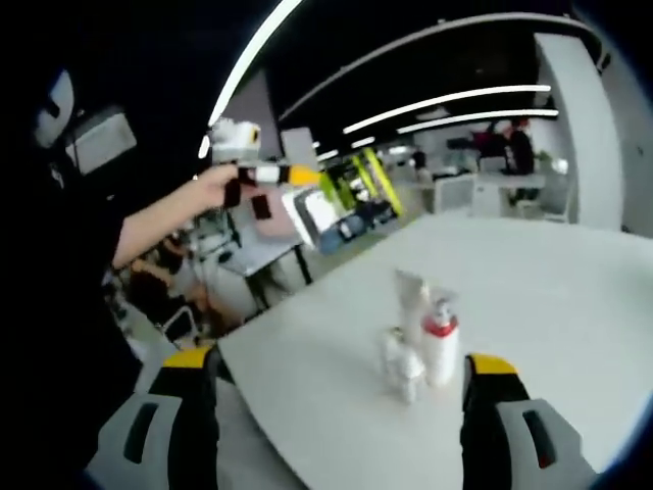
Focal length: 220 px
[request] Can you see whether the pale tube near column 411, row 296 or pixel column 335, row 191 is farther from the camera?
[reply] Pixel column 335, row 191 is more distant.
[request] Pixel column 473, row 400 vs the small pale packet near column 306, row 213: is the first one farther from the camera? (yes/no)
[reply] no
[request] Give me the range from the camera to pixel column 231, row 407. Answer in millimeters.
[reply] I'd say 301 millimetres.
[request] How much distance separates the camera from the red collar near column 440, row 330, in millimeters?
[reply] 233 millimetres, roughly.
